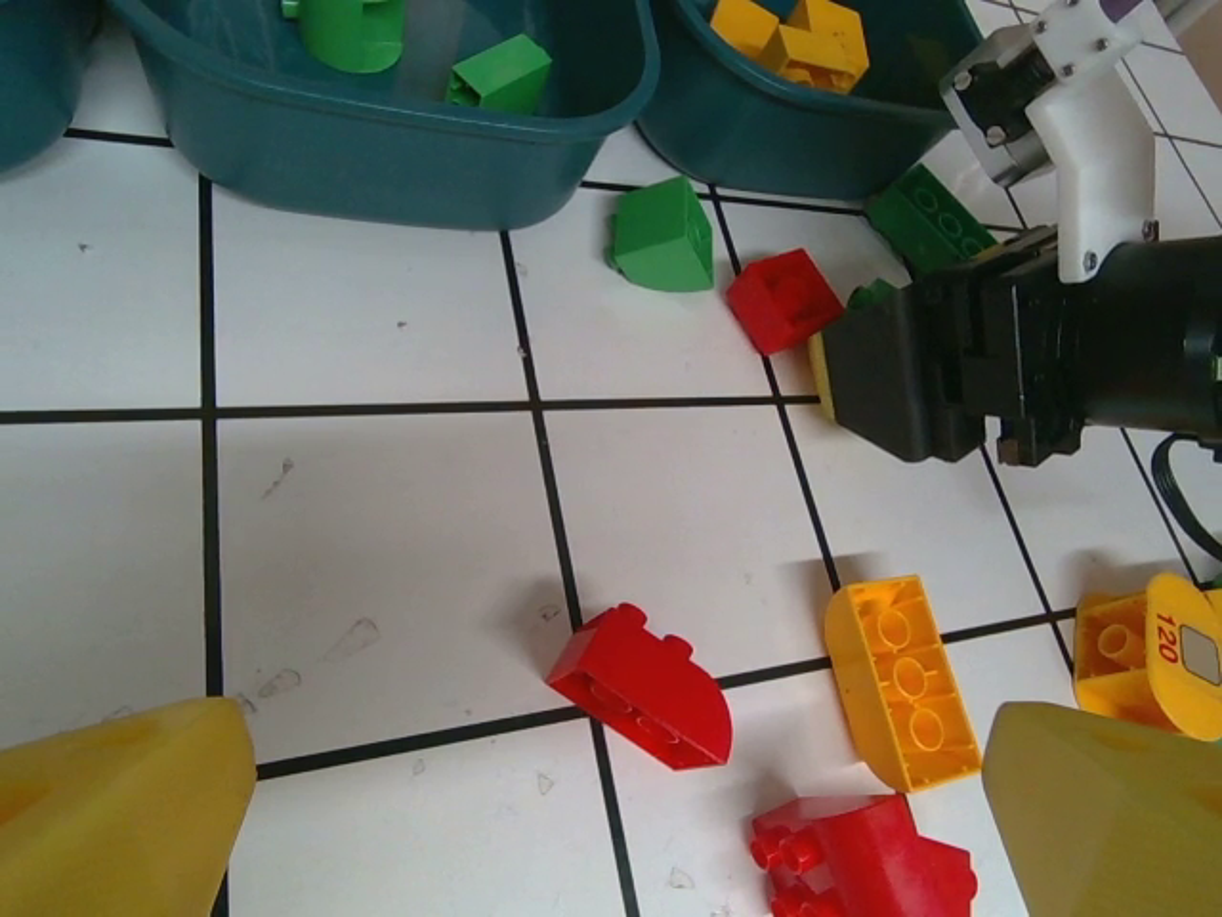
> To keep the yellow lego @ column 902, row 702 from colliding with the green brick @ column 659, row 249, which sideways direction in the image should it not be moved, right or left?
left
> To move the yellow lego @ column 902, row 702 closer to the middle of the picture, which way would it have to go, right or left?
left
